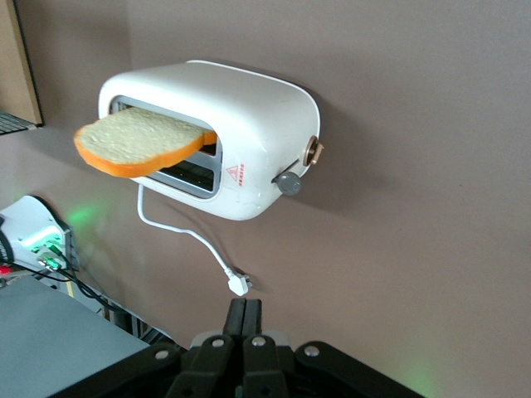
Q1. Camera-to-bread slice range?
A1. about 0.302 metres

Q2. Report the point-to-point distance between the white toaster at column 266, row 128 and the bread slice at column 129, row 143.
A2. about 0.130 metres

